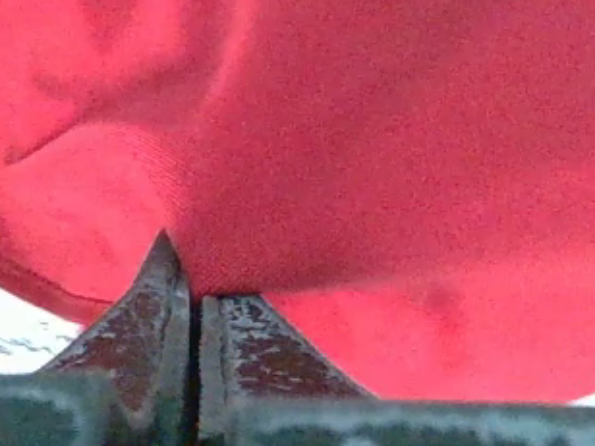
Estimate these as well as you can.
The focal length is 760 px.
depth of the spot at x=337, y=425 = 3 centimeters
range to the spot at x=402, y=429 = 3 centimeters
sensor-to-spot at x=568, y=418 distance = 4 centimeters
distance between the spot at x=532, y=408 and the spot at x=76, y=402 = 2 centimeters
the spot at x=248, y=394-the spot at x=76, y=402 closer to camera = the spot at x=76, y=402
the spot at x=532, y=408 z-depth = 4 centimeters
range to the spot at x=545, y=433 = 4 centimeters
